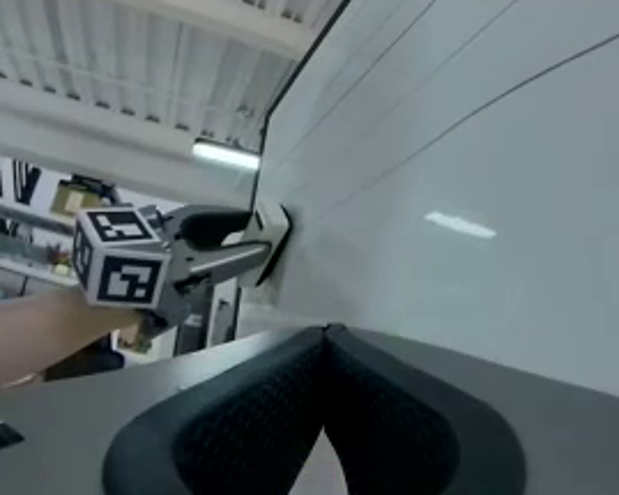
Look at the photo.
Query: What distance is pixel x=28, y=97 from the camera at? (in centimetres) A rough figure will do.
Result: 256 cm
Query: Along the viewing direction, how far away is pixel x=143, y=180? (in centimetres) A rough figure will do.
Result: 331 cm
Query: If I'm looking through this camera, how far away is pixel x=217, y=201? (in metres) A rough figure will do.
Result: 3.64 m
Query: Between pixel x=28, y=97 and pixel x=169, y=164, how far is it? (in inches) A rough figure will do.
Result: 60 in
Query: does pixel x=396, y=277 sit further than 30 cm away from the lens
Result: no
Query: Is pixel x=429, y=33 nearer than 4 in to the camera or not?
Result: no
